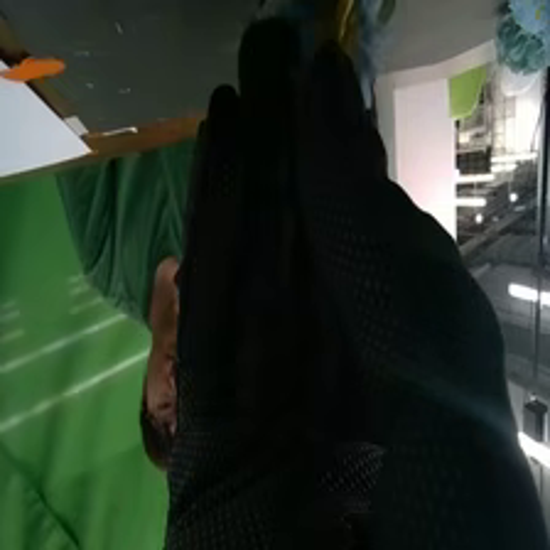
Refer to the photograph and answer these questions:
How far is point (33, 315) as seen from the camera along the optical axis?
1029mm

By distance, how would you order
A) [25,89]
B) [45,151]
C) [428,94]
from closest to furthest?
[25,89] → [45,151] → [428,94]

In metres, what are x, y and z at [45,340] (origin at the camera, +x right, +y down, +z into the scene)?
(-0.889, 0.144, 1.052)

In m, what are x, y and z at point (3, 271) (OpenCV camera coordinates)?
(-0.979, -0.004, 0.984)

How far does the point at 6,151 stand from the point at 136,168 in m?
0.57

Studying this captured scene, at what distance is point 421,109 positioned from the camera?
2.98 meters

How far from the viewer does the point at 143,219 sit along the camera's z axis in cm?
71.2

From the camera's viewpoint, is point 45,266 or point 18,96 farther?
point 45,266

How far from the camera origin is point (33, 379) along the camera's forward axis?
1.04m

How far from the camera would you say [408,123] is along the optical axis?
10.032 feet

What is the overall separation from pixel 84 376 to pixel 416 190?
3.14 metres

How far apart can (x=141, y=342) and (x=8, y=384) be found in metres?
0.44

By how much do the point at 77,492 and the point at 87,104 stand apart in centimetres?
134.3

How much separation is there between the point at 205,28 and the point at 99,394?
1.30 meters

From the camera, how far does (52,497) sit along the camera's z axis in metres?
1.09

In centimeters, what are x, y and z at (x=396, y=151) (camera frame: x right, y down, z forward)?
(134.8, -78.0, 313.6)

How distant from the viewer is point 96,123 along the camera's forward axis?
0.19 metres

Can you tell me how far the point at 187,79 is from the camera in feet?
0.55

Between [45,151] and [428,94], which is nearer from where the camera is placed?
[45,151]

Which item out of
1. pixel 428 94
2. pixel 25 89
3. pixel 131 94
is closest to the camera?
pixel 25 89

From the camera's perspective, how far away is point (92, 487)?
3.808 ft

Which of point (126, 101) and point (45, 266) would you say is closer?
point (126, 101)

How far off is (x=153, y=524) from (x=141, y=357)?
1.530ft
